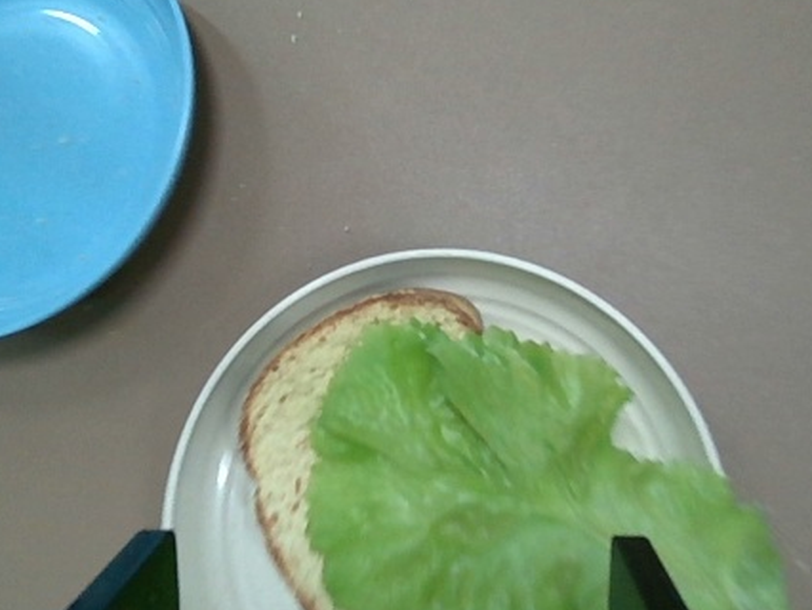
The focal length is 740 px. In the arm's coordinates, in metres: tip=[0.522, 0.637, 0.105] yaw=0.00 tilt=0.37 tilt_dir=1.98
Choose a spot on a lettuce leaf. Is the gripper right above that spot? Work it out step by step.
Lettuce leaf: pixel (471, 488)
Going straight down, the gripper lands at: (453, 516)
Error right in the picture: about 0.006 m
Error up in the picture: about 0.008 m
Picture right, in the arm's axes = (cos(yaw), sin(yaw)) = (cos(0.00), sin(0.00)) = (1.000, 0.000)
Picture up, in the arm's axes = (-sin(yaw), cos(yaw)) = (0.000, 1.000)
Move = error right * picture right + error up * picture up = 0.006 * (1.000, 0.000) + 0.008 * (0.000, 1.000) = (0.006, 0.008) m
New position = tip + move = (0.522, 0.637) + (0.006, 0.008) = (0.528, 0.645) m
Distance to move = sqrt(0.006^2 + 0.008^2) = 0.010 m
Lined up (within 0.02 m)? 0.010 < 0.02, so yes
